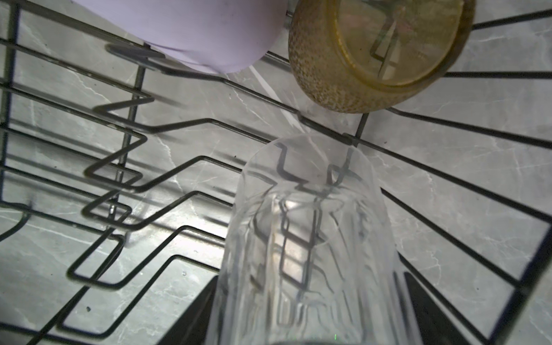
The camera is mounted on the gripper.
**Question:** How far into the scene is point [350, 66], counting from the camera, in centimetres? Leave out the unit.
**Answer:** 7.2

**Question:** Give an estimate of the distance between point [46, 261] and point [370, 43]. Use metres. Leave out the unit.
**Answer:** 0.290

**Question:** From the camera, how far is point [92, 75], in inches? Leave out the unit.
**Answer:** 7.0

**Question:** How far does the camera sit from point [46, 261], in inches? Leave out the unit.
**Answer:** 9.1

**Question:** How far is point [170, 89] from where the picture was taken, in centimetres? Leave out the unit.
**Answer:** 17.9

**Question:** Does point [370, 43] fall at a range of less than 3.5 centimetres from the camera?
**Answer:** no

